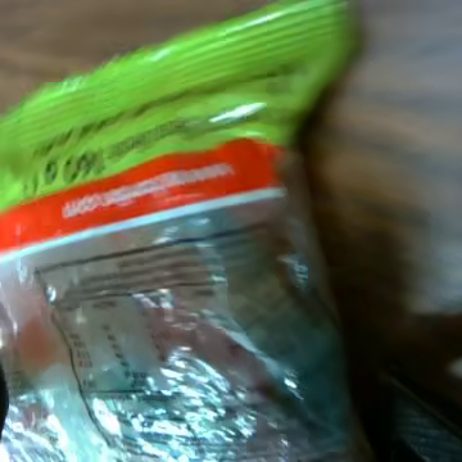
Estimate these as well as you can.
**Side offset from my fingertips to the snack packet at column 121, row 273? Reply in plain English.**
The left/right displacement of the snack packet at column 121, row 273 relative to the tool tip is 1.0 cm to the left.

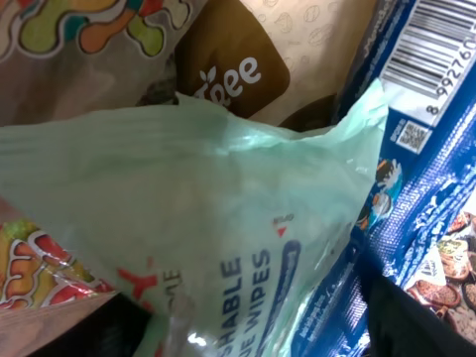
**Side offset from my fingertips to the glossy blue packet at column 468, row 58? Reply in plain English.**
The left/right displacement of the glossy blue packet at column 468, row 58 relative to the tool tip is 4.6 cm to the right.

